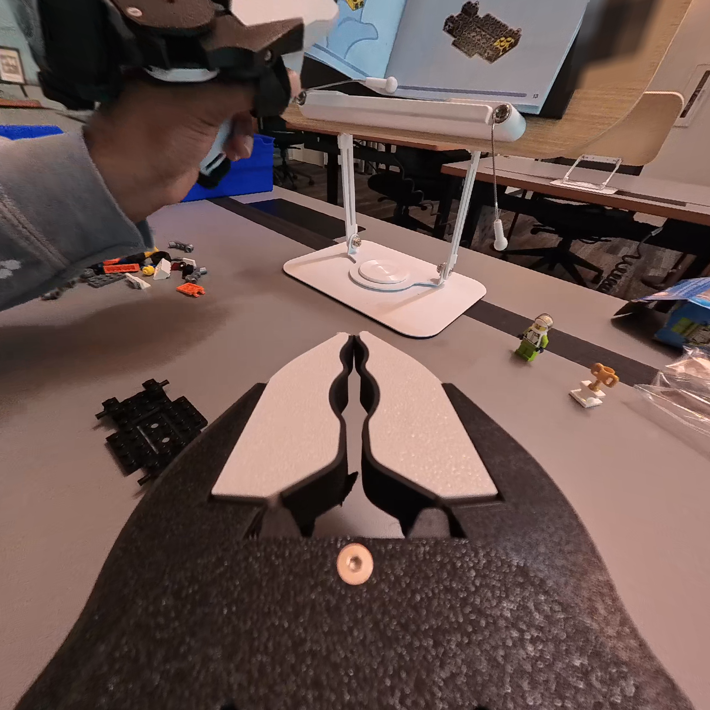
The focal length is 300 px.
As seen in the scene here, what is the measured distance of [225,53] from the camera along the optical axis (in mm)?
159

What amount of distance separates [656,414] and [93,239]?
17.49 inches

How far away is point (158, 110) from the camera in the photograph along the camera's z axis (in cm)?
18.0

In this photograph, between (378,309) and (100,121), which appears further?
(378,309)

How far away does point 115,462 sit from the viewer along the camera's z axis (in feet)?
0.578

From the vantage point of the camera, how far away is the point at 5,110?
1.014 meters

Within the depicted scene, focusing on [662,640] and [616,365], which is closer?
[662,640]

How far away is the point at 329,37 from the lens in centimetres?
23.8

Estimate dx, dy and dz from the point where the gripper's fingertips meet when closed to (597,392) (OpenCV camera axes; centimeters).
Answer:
(18.6, 3.7, 8.5)

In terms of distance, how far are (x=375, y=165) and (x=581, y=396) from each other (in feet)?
18.247

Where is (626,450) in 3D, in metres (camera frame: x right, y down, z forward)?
(0.187, 0.066, 0.205)

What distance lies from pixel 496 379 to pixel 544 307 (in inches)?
6.54

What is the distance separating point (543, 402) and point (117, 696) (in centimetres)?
26.7

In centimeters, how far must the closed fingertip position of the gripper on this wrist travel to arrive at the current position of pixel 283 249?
34.2

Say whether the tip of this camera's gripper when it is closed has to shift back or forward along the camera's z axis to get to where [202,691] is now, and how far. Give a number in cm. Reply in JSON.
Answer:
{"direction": "back", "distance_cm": 10.7}

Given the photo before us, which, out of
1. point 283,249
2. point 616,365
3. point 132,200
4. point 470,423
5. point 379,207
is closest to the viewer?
point 470,423

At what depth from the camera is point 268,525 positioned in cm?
5.8

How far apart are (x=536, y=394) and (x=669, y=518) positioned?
0.326ft

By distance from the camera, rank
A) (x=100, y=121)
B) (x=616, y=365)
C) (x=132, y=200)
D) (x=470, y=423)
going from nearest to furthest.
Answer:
(x=470, y=423)
(x=100, y=121)
(x=132, y=200)
(x=616, y=365)

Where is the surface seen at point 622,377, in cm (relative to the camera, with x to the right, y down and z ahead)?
(23.8, 2.0, 26.5)

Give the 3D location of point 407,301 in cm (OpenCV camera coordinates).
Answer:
(6.0, -6.0, 33.7)

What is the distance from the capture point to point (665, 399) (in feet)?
0.778

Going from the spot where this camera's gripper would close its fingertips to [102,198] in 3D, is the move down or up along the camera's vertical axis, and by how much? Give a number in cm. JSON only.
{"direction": "up", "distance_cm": 9.6}

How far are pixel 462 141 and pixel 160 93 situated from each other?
0.213 metres

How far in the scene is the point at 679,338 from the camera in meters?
0.293

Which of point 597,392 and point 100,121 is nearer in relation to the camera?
point 100,121

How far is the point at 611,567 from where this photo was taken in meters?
0.151
